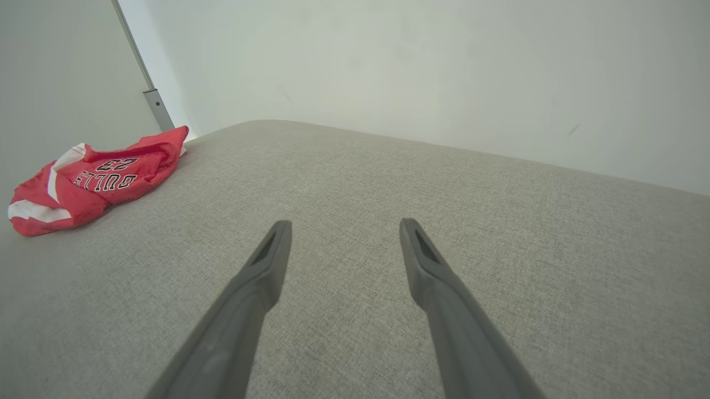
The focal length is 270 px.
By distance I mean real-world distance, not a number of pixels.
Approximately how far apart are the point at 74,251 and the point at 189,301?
16.9 centimetres

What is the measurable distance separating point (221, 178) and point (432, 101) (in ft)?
1.201

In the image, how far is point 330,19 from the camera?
495 millimetres

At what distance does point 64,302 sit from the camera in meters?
0.195

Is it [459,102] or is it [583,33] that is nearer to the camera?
[583,33]

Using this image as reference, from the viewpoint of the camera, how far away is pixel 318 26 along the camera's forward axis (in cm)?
51.7

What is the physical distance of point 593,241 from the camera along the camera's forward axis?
0.175 metres

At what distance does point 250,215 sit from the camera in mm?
236

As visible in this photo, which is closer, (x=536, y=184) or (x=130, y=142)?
(x=536, y=184)

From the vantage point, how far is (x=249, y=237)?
0.211 metres

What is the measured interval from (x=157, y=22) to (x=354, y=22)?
725mm

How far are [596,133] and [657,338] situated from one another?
13.93 inches

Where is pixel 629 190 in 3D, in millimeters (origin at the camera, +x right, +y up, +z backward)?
(234, 26, -224)

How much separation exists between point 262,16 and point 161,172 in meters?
0.466

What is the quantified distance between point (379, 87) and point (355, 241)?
0.415 metres

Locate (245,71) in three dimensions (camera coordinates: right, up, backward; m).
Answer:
(-0.288, 0.386, -0.686)

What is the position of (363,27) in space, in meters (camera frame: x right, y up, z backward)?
(0.010, 0.343, -0.471)

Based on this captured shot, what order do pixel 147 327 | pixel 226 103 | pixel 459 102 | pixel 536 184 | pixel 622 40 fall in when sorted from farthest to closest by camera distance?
pixel 226 103, pixel 459 102, pixel 622 40, pixel 536 184, pixel 147 327

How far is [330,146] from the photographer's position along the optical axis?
0.352m

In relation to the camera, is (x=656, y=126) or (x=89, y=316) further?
(x=656, y=126)

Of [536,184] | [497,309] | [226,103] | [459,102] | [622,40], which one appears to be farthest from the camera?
[226,103]

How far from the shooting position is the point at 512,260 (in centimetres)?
16.8

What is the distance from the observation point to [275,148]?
1.179 ft
